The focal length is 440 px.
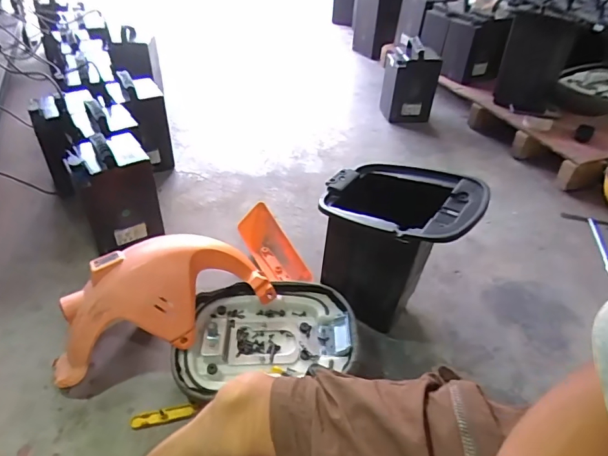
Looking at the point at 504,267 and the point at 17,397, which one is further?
the point at 504,267

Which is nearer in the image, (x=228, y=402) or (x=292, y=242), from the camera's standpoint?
(x=228, y=402)

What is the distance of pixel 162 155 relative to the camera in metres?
1.381

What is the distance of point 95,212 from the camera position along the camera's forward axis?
1022 millimetres

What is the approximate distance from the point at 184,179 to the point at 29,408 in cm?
76.8

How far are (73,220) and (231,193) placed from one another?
1.471ft

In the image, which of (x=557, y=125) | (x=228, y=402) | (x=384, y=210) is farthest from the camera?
(x=557, y=125)

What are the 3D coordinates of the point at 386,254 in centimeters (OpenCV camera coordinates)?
(14.9, 4.9, 80.0)

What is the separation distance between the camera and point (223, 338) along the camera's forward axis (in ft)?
2.704

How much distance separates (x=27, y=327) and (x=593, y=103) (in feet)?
7.610

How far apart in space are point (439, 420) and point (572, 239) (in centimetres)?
120.0

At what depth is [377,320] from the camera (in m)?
0.955

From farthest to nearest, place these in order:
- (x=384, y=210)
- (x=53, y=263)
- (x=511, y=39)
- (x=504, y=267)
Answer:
1. (x=511, y=39)
2. (x=504, y=267)
3. (x=53, y=263)
4. (x=384, y=210)

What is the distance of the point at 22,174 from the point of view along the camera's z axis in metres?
1.286

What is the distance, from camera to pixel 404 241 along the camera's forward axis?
0.754 metres

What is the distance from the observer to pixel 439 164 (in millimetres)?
1760

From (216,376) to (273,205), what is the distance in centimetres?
62.0

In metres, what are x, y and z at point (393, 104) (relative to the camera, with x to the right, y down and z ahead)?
(0.407, -0.562, 2.016)

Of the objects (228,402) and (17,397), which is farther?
(17,397)

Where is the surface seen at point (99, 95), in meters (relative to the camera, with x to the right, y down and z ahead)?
(-0.613, -0.395, 1.299)

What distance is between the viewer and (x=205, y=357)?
81.6 centimetres

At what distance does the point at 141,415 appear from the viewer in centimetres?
78.6

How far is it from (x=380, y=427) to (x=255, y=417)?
0.119 metres
